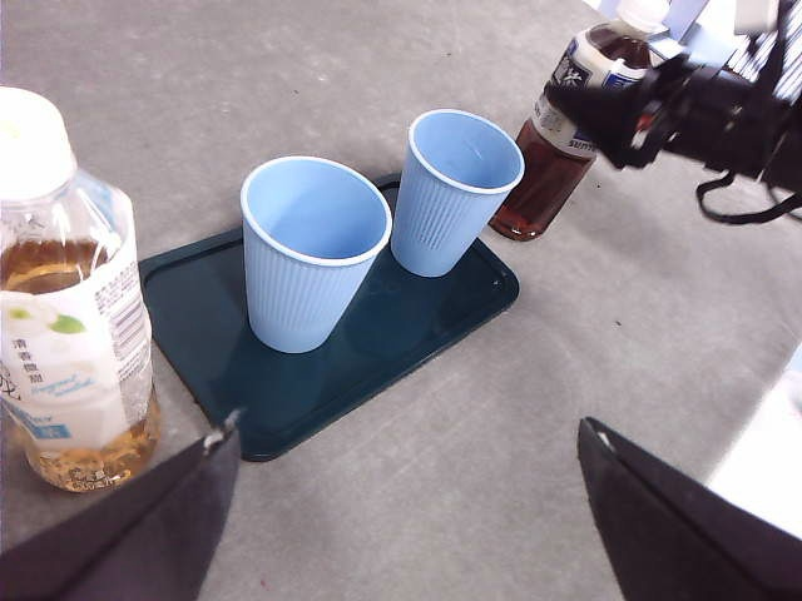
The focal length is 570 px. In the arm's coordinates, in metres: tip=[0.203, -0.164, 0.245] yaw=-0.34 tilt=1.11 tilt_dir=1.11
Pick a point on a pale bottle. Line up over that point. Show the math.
Pale bottle: pixel (69, 326)
Going straight down, the gripper lands: below the picture
Offset right in the picture: about -0.103 m
Offset up in the picture: about 0.062 m
Picture right, in the arm's axes = (cos(yaw), sin(yaw)) = (cos(-0.34), sin(-0.34)) = (0.943, -0.333)
Picture up, in the arm's axes = (-sin(yaw), cos(yaw)) = (0.333, 0.943)
Move = offset right * picture right + offset up * picture up = -0.103 * (0.943, -0.333) + 0.062 * (0.333, 0.943) = (-0.076, 0.093) m
Goal = tip + move = (0.203, -0.164) + (-0.076, 0.093) = (0.127, -0.071) m
Distance to move = sqrt((-0.076)^2 + 0.093^2) = 0.120 m
Lined up before the move (within 0.02 m)? 0.120 >= 0.02, so no
